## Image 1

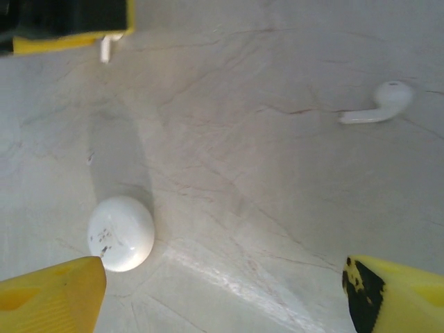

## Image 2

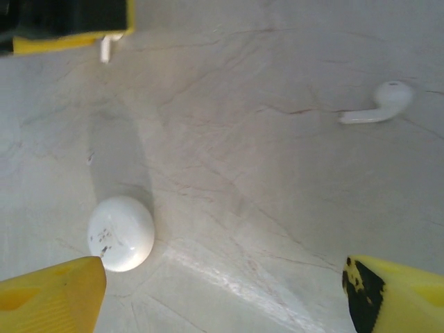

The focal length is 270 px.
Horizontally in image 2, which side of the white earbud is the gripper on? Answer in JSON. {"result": "left"}
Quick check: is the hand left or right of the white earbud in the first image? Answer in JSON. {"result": "left"}
